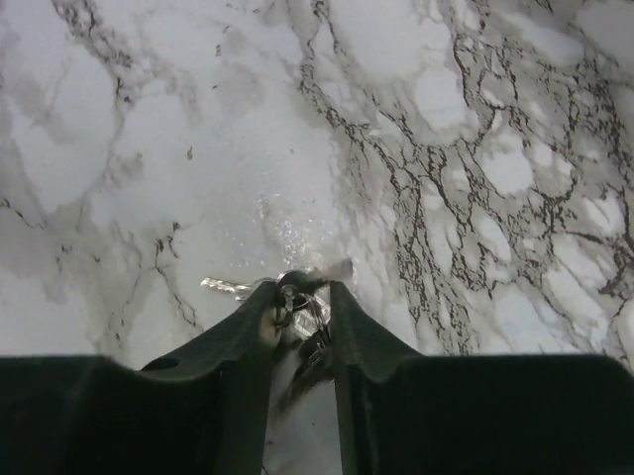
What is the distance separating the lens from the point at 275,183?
0.552ft

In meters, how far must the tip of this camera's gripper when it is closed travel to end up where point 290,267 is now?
0.015

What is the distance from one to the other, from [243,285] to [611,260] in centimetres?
15.4

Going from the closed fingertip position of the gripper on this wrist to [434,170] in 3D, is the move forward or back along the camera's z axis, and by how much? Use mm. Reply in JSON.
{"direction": "forward", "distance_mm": 22}

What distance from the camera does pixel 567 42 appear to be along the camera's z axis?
0.186 metres

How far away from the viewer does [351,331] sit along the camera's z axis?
93 millimetres

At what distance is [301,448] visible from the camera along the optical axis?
14.5 centimetres

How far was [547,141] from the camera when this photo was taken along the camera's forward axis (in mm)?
174

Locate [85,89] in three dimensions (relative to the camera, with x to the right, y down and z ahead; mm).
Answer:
(-109, -70, 178)

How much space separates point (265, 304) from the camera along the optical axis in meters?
0.117

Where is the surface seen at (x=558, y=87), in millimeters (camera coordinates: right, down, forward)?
(112, -72, 181)

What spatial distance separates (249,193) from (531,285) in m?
0.124

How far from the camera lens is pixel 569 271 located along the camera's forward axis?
0.161 meters

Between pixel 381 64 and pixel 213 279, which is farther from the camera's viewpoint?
pixel 381 64

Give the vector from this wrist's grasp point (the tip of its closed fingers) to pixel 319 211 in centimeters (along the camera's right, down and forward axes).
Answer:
(0.6, -3.2, 1.7)

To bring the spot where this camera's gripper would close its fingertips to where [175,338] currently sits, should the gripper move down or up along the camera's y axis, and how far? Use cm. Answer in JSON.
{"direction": "down", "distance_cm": 2.0}

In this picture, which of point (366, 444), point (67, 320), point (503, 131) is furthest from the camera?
point (503, 131)

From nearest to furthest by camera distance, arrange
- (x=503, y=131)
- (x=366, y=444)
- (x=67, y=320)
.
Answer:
(x=366, y=444), (x=67, y=320), (x=503, y=131)

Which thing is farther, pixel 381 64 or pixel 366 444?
pixel 381 64

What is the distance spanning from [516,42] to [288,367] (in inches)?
7.25

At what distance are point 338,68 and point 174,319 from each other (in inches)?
5.24

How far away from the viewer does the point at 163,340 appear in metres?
0.153

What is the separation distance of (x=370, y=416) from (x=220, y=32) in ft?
0.627

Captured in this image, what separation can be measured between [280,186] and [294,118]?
0.033m

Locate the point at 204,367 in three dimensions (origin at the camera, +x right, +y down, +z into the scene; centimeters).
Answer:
(-2.1, 2.4, 7.2)

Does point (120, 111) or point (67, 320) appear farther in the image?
point (120, 111)

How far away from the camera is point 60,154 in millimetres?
171
